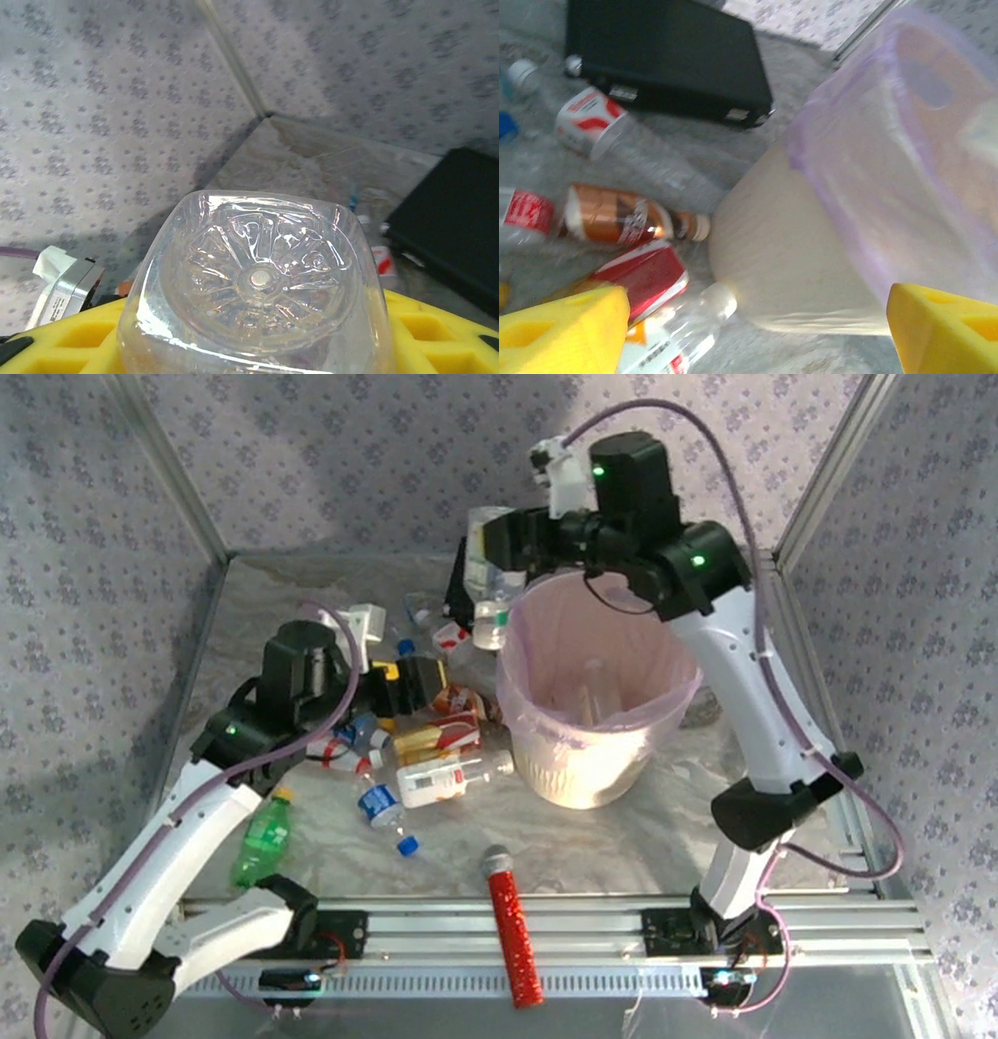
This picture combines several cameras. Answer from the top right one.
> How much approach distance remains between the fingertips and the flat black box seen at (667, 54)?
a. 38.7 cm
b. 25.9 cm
a
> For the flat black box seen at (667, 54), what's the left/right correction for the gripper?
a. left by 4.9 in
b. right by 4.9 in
a
